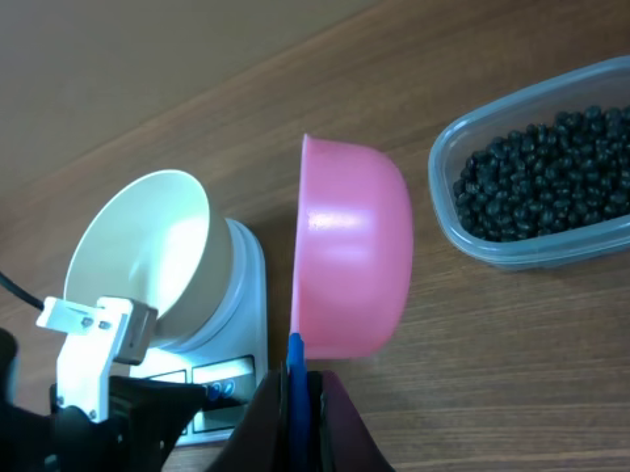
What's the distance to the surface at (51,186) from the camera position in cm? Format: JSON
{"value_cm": 71.1}
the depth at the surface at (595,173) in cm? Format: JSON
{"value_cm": 27.1}
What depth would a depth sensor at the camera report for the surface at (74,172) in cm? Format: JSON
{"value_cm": 69.5}
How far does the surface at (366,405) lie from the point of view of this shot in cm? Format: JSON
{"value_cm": 32.0}
